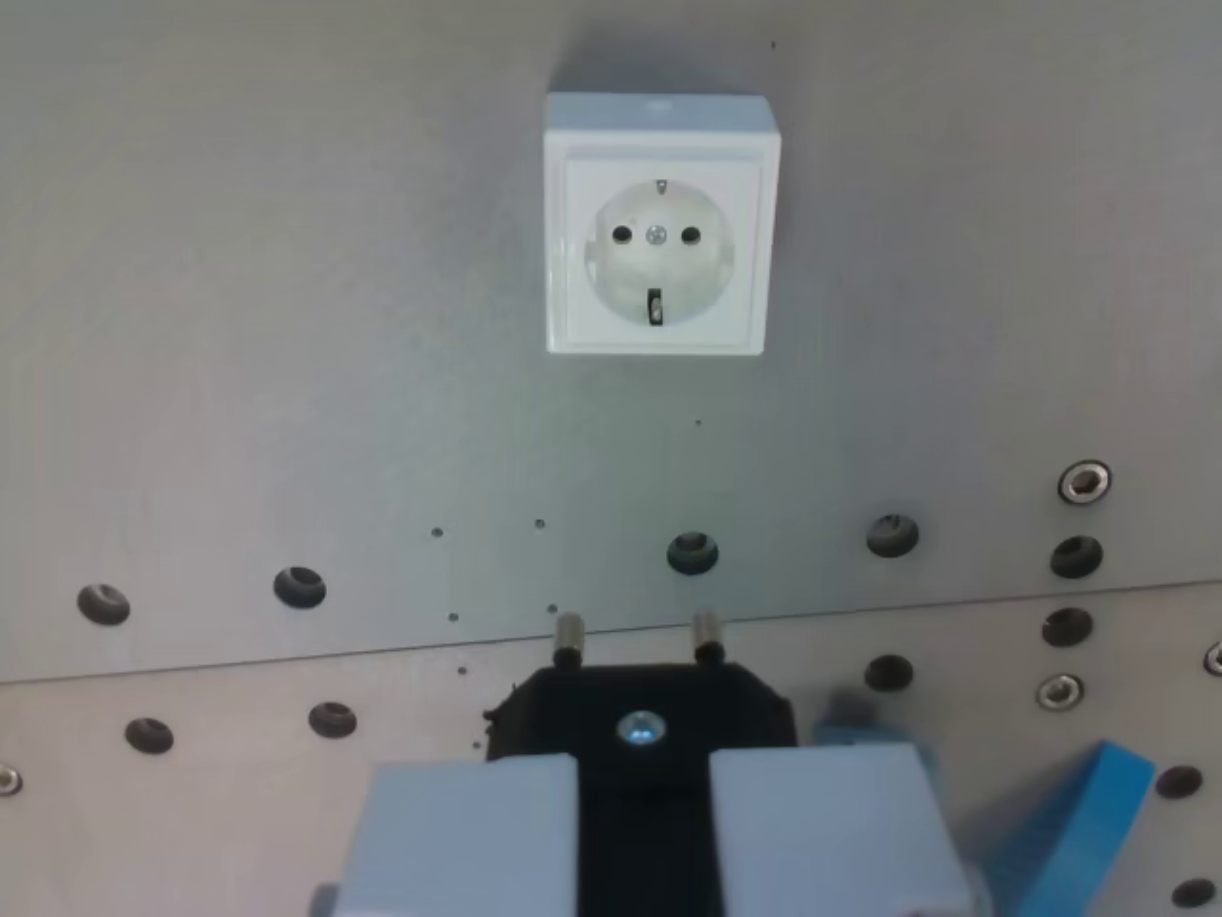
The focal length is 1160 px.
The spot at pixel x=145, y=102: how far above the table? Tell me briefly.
It's 0.0 cm up.
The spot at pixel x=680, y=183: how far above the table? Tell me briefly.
Its height is 5.0 cm.
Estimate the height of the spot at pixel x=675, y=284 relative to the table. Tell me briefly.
It's 3.6 cm up.
